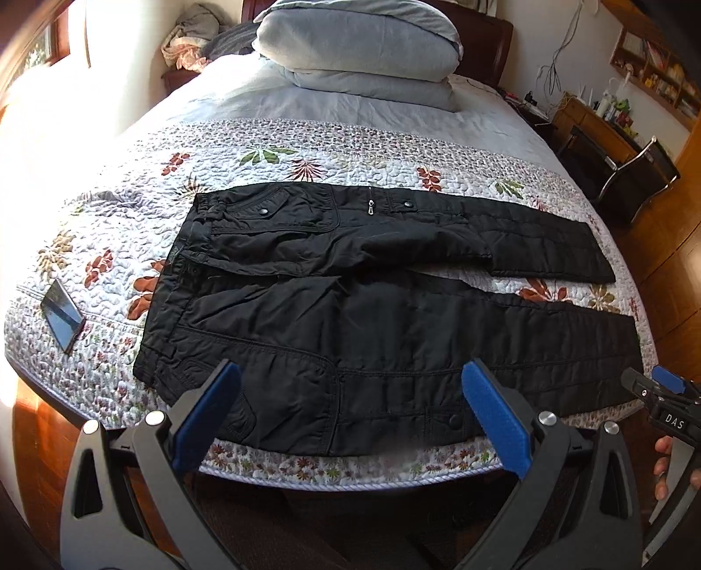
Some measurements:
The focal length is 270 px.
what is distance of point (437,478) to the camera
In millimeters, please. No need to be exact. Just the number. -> 266
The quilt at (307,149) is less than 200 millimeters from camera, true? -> no
